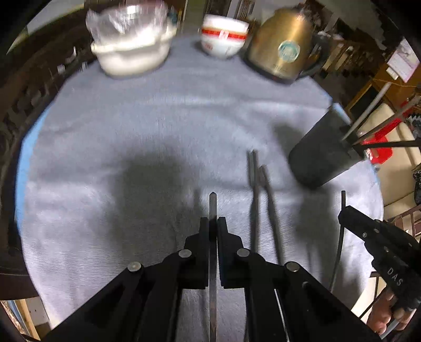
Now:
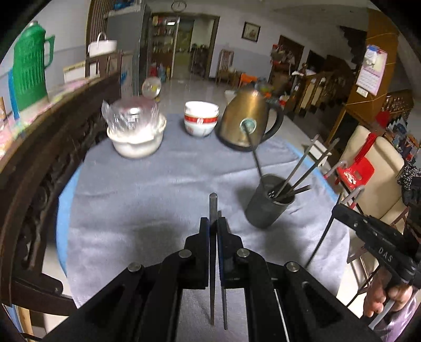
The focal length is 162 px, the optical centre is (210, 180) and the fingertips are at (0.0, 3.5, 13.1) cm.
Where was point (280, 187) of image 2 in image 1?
[345, 132]
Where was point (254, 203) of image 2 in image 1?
[311, 146]
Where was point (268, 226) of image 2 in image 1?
[317, 187]
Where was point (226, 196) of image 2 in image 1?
[261, 131]
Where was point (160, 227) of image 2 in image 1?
[158, 170]
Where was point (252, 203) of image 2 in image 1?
[302, 147]
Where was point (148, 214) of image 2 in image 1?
[141, 149]
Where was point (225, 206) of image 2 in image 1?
[260, 146]
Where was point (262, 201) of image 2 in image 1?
[331, 144]
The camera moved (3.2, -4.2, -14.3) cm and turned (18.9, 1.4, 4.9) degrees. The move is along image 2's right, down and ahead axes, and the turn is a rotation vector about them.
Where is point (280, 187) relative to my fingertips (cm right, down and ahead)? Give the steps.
Match in image 1: (345, 132)
Lens distortion: too large to triangulate
Estimated depth: about 33.2 cm
Right of the camera: about 15.3 cm
Down from the camera: about 1.5 cm
From the fingertips = (right, down, depth) - fingertips = (15.3, 1.5, 33.2) - (0.0, 3.5, 13.1) = (15.3, -2.0, 20.1) cm
Would the fingertips close on that exact spot? no
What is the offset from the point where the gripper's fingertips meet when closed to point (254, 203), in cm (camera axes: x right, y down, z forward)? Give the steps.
Match in image 1: (311, 146)
Lens distortion: too large to triangulate
Estimated depth: about 32.7 cm
Right of the camera: about 9.2 cm
Down from the camera: about 4.7 cm
From the fingertips = (right, down, depth) - fingertips = (9.2, 4.7, 32.7) - (0.0, 3.5, 13.1) = (9.2, 1.2, 19.6) cm
Would the fingertips close on that exact spot? no
